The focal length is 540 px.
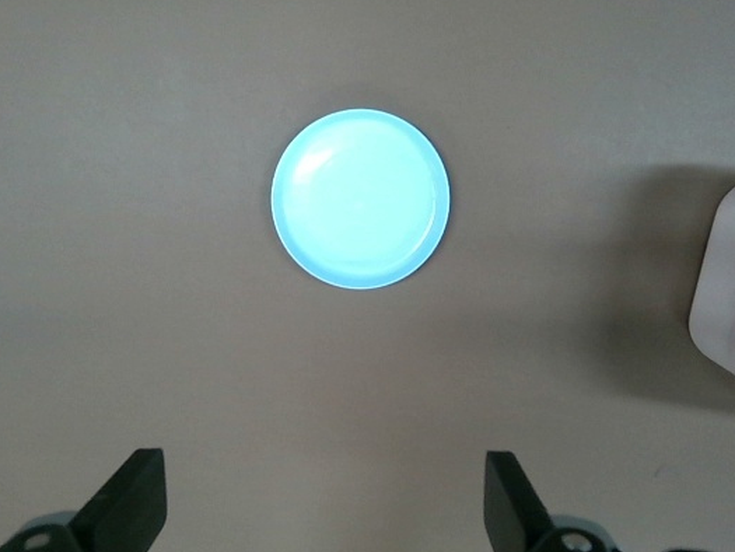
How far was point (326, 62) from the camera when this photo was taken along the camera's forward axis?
0.561m

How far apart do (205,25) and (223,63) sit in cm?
4.2

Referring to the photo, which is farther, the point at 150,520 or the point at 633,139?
the point at 633,139

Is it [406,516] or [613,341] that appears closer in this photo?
[613,341]

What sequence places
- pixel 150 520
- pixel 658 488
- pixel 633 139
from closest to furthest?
1. pixel 150 520
2. pixel 633 139
3. pixel 658 488

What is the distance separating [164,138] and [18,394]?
35.3 centimetres

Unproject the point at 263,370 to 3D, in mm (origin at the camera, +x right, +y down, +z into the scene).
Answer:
(-118, 107, 616)

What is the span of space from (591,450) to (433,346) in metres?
0.217

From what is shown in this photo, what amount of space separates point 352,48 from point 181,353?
0.383 m

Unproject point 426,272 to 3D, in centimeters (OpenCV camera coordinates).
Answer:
(6.4, -0.4, 59.1)

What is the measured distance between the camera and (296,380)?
2.021ft

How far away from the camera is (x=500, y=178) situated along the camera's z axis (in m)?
0.573

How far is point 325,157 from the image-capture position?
56.7 cm

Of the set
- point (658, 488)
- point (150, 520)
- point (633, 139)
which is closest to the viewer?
point (150, 520)

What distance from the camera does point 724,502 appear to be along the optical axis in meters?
0.620

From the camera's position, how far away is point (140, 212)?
59.3 centimetres

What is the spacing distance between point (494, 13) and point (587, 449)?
48.2 cm

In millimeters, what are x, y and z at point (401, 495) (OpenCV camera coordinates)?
(39, 256, 633)

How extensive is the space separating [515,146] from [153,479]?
0.510 meters

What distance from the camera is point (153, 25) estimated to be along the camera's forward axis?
561 mm

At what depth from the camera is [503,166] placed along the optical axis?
57.1 cm

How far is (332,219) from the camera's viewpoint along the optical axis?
1.898 feet

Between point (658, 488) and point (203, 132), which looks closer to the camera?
point (203, 132)
